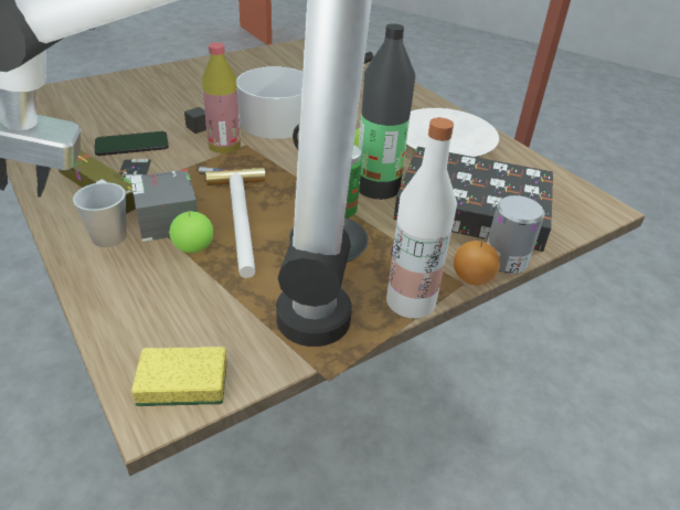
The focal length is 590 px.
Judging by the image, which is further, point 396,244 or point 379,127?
point 379,127

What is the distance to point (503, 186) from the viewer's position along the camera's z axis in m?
1.086

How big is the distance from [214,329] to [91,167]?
0.457 m

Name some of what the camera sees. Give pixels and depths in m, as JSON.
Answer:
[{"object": "pot", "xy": [272, 110], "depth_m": 1.242}, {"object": "phone", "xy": [130, 142], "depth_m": 1.225}, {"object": "hammer", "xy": [240, 211], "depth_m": 1.026}]

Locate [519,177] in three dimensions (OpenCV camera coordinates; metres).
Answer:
(0.339, -0.147, 1.113)

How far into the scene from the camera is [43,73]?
2.238ft

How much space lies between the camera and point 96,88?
56.46 inches

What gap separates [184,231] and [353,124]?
397 mm

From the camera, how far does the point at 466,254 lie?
91.4 centimetres

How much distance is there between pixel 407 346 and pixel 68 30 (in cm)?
131.9

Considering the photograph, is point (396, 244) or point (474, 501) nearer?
point (396, 244)

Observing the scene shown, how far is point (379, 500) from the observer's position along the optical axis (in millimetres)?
1368

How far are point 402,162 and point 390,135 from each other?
0.253 feet

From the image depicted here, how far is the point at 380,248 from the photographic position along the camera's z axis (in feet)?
3.301

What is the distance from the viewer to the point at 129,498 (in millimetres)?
1342

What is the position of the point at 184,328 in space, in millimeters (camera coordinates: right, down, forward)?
(-221, 105, 845)

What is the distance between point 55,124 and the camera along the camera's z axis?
2.453 ft
